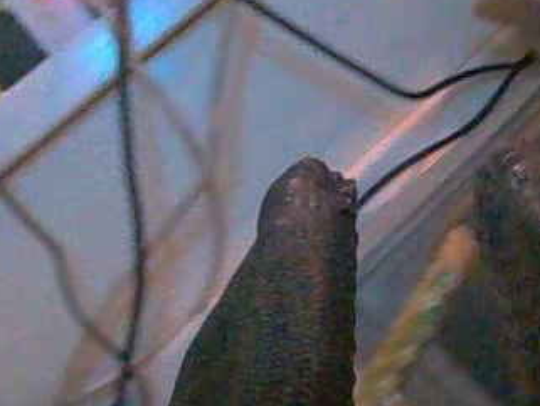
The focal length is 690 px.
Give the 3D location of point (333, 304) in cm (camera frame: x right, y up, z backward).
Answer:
(0.7, -1.1, -7.4)

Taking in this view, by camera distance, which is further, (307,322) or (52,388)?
(52,388)

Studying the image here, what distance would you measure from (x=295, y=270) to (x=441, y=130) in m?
0.46

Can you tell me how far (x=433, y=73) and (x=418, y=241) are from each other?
0.530 feet

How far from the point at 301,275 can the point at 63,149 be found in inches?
17.32

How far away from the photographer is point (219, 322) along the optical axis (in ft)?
0.24

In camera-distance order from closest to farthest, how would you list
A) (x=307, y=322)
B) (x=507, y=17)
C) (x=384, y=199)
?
1. (x=307, y=322)
2. (x=507, y=17)
3. (x=384, y=199)

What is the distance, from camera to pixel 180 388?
2.75 inches

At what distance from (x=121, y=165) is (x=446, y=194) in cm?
22.6

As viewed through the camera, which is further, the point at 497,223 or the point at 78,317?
the point at 78,317

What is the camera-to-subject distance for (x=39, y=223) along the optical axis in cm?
48.7

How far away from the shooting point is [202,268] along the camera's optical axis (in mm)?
509

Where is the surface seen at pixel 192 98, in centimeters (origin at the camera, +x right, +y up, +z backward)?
(-5.4, 7.5, -49.4)

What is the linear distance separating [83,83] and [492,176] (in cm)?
41.3

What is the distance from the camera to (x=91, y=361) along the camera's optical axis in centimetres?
49.5

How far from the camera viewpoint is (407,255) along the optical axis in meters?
0.42

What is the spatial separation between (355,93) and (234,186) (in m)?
0.12

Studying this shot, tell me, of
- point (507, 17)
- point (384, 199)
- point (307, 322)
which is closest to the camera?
point (307, 322)

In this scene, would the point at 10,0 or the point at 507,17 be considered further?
the point at 10,0

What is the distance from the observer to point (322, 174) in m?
0.09

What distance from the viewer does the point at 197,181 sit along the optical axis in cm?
49.7

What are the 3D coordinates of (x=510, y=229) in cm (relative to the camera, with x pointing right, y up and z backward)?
(3.0, -0.3, -8.2)

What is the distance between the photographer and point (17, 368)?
0.49m
